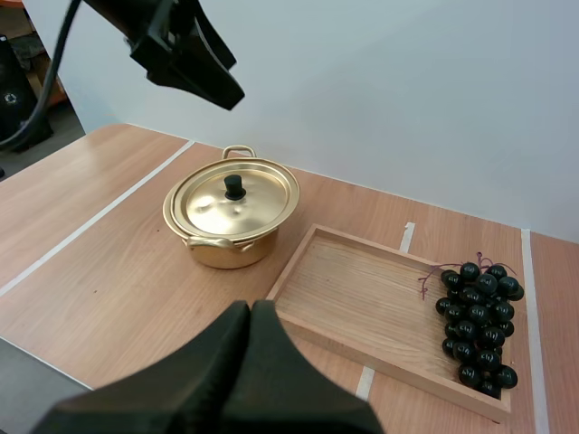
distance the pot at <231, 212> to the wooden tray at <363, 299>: 20cm
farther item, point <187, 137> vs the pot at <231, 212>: Point <187, 137>
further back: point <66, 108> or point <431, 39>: Point <66, 108>
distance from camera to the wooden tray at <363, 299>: 42cm
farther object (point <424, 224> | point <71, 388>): Point <424, 224>
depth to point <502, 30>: 39cm
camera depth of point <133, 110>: 73cm
